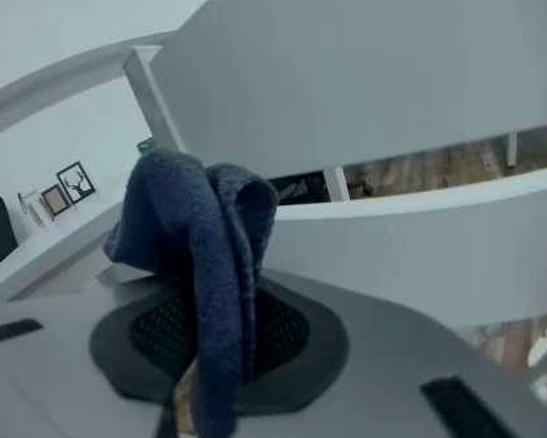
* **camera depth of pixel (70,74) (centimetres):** 54
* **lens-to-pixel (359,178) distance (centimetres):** 136
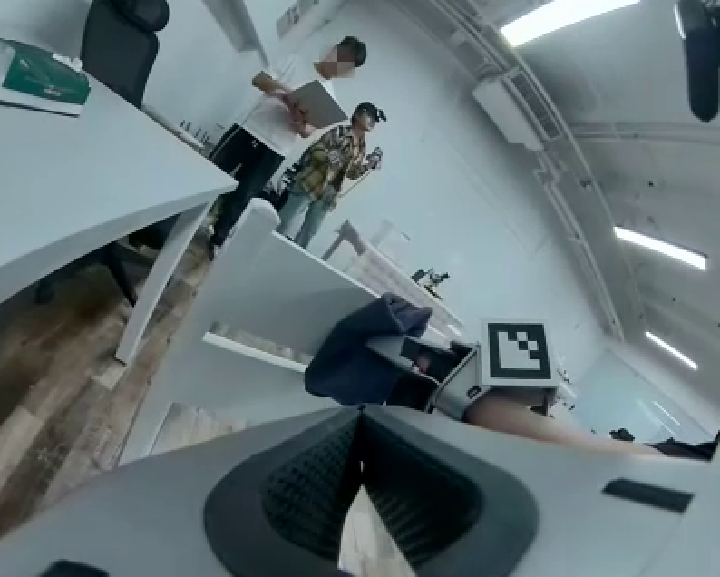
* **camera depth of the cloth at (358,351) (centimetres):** 28
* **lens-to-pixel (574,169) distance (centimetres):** 275
